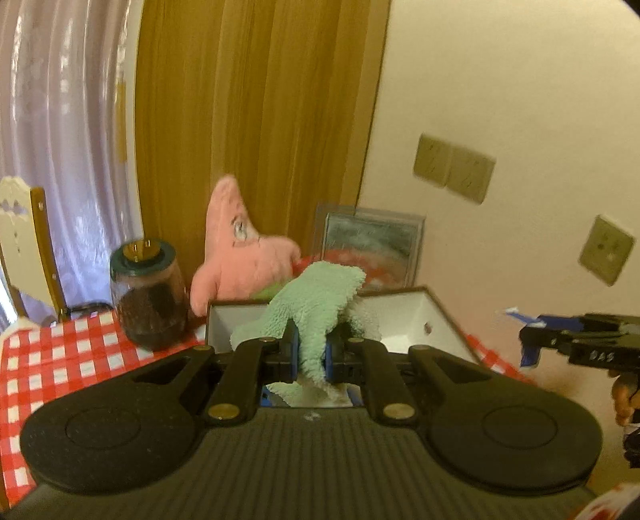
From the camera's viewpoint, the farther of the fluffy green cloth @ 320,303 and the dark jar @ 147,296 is the dark jar.
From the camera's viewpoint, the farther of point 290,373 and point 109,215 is point 109,215.
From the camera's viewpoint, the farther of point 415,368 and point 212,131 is point 212,131.
